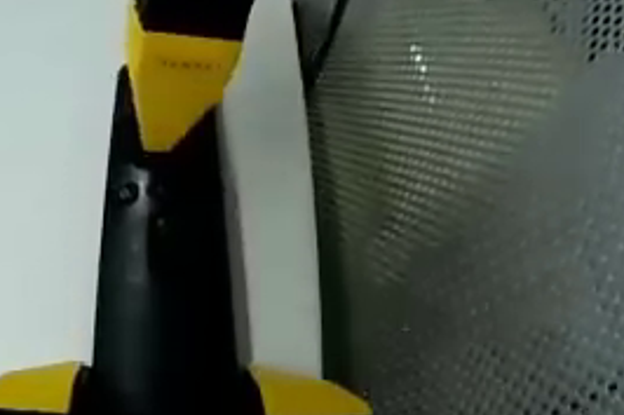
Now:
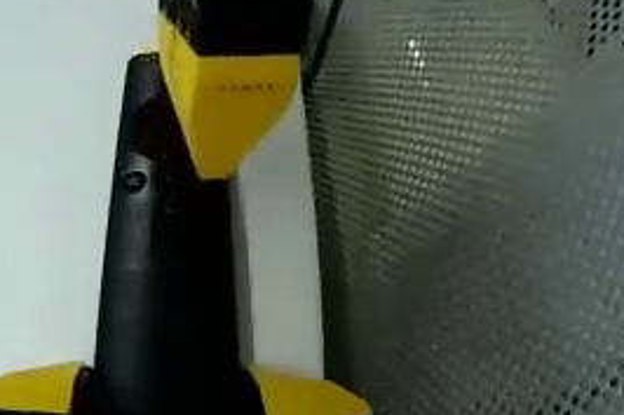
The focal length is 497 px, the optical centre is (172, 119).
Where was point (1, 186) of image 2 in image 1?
[2, 185]
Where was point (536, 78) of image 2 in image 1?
[537, 83]
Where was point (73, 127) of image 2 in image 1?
[76, 128]
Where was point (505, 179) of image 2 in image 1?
[506, 183]
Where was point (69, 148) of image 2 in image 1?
[71, 149]
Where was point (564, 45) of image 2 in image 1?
[565, 51]
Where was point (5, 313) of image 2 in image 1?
[5, 311]
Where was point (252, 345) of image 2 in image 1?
[249, 345]
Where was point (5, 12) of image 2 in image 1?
[9, 13]
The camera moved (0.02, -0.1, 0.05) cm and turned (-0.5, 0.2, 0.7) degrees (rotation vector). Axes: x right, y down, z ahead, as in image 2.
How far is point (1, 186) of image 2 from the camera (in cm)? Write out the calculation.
Same point in image 1: (2, 185)
Lens distortion: too large to triangulate
Estimated depth: about 17.1 cm
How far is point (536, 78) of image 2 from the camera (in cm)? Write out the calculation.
Same point in image 1: (537, 83)
Lens distortion: too large to triangulate
Estimated depth: about 12.3 cm
